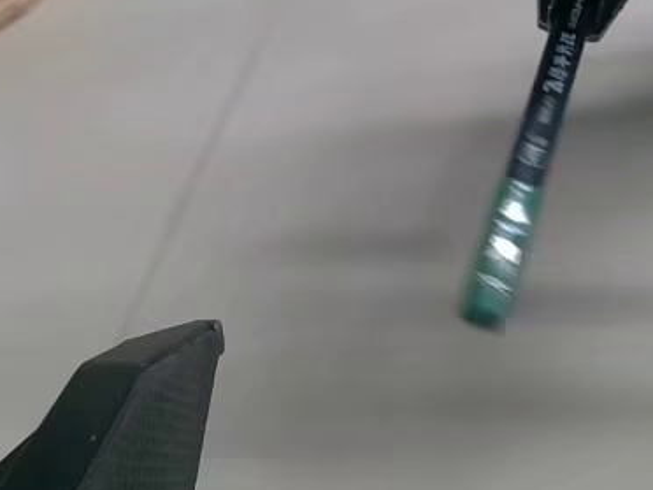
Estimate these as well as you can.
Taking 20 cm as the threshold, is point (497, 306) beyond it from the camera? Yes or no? No.
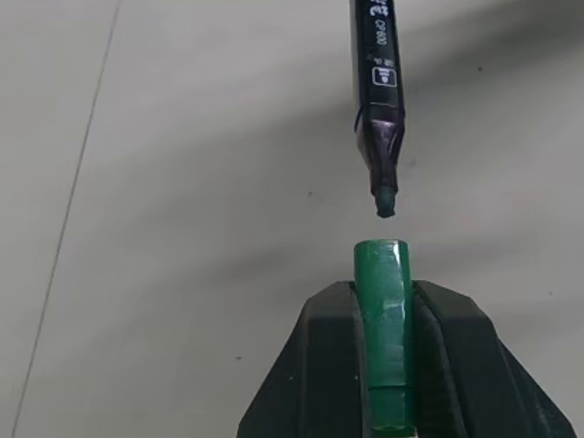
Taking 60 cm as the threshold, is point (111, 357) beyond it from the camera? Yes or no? No.
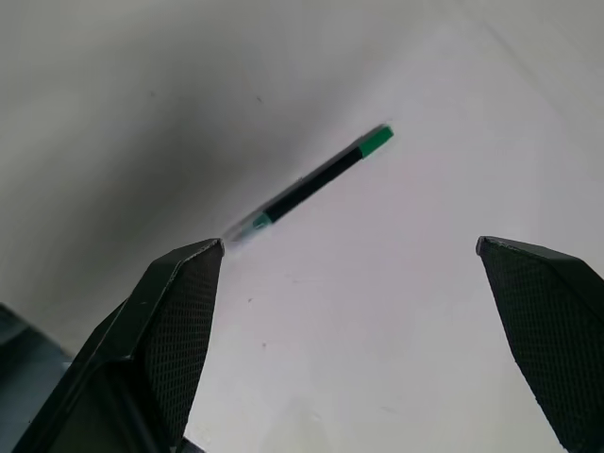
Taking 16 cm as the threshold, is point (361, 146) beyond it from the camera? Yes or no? Yes.
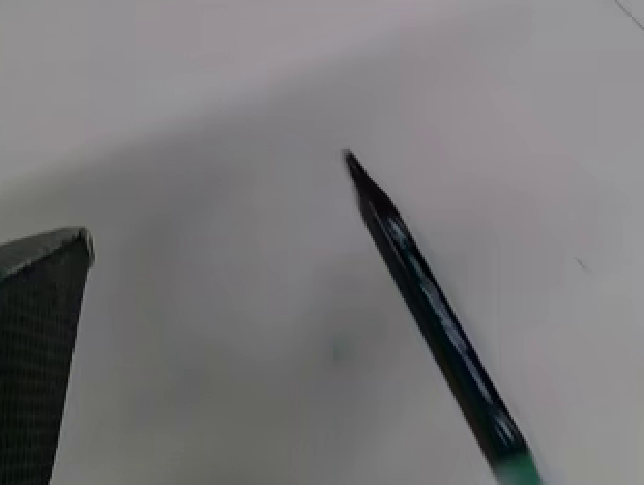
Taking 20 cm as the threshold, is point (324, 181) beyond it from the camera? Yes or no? Yes.
